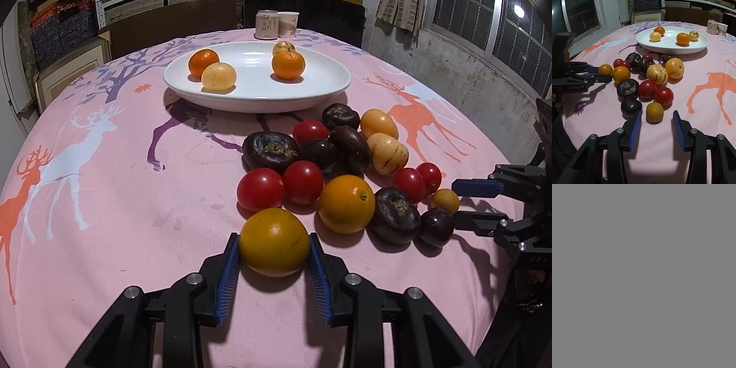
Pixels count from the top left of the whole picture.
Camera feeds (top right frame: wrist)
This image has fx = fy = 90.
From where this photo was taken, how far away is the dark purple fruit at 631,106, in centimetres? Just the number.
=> 12.8
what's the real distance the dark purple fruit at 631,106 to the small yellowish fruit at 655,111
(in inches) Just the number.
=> 1.4
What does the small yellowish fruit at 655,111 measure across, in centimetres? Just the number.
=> 2.5
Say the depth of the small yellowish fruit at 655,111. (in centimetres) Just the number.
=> 12.3
